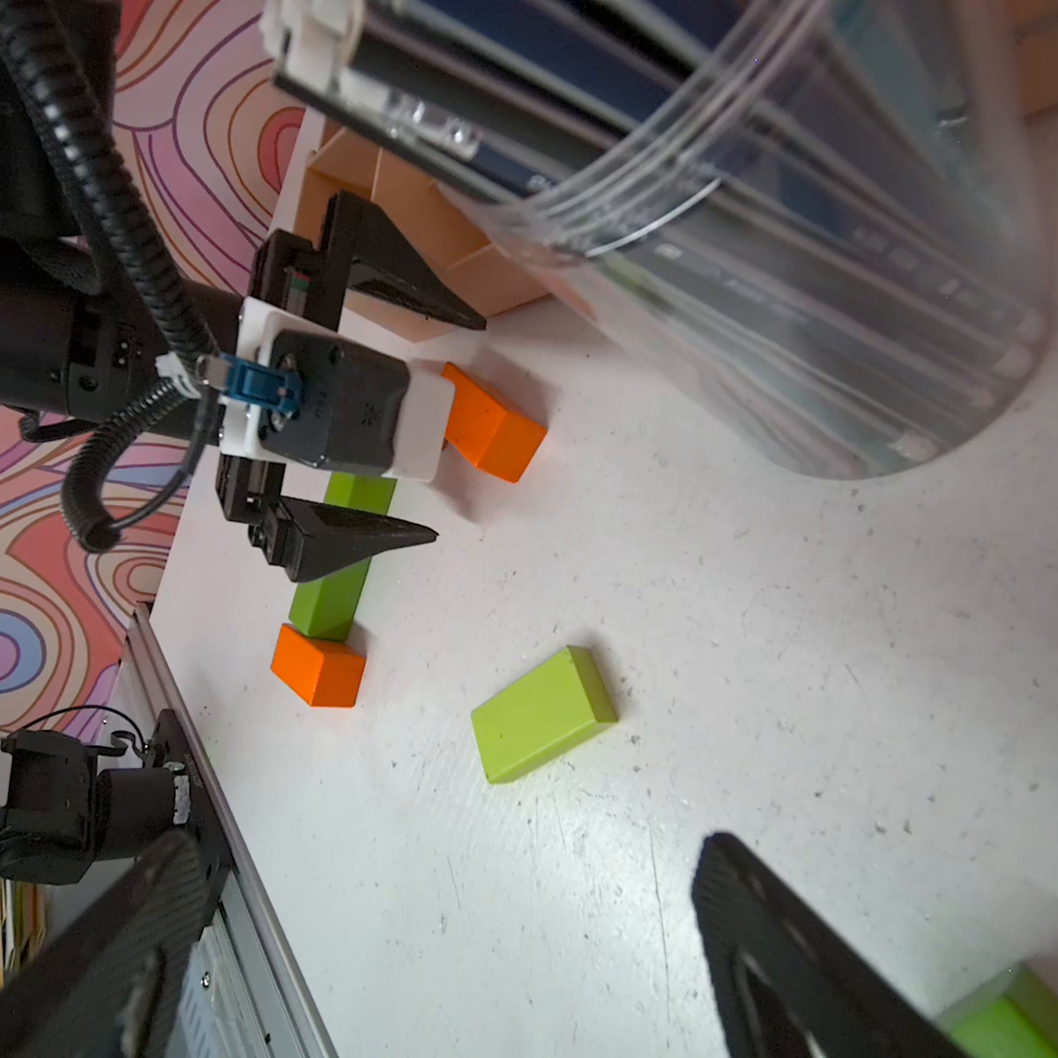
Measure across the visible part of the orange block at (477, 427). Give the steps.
Real span ≈ 3.1 cm
Edge pixels: (460, 452), (501, 396)
Apparent span = √((501 - 460)² + (452 - 396)²) = 69 px
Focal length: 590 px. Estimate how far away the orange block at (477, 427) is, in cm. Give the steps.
Depth = focal length · real span / apparent span = 590 · 3.1 / 69 = 26.5 cm
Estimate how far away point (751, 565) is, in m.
0.202
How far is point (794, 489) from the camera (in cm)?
19.7
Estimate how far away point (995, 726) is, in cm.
15.0
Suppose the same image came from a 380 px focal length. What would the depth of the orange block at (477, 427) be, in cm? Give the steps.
Depth = focal length · real span / apparent span = 380 · 3.1 / 69 = 17.1 cm
